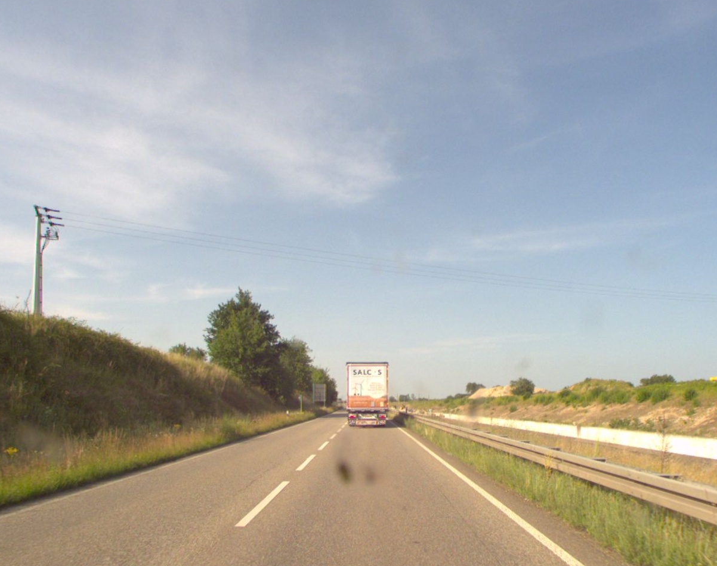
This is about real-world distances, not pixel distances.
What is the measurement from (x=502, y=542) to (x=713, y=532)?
205cm

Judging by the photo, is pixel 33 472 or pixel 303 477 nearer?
pixel 33 472

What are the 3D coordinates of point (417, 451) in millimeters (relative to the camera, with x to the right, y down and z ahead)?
(1937, 5422, 18268)

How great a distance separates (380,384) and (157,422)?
13609 millimetres

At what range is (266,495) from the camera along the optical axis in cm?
934

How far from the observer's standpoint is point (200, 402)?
119 ft

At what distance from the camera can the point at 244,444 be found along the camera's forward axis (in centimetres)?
2313

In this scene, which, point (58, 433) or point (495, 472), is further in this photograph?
point (58, 433)

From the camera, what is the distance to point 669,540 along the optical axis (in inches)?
195

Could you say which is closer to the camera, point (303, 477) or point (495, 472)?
point (495, 472)

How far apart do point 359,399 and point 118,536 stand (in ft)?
92.3

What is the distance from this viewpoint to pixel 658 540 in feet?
16.2

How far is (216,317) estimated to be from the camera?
6595 centimetres

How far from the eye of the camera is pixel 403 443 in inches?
866

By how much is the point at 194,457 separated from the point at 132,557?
1262 centimetres

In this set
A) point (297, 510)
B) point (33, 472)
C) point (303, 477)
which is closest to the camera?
point (297, 510)

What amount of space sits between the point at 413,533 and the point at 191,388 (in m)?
32.6

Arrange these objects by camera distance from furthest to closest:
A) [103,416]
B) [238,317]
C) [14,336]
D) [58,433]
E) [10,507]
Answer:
1. [238,317]
2. [14,336]
3. [103,416]
4. [58,433]
5. [10,507]

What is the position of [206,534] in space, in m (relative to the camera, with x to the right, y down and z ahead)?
(-1.85, 2.97, 6.54)

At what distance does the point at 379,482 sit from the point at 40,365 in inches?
611

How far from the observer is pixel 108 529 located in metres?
6.99

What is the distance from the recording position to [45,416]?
57.9 ft

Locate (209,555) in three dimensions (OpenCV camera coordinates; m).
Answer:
(-1.53, 2.72, 5.48)
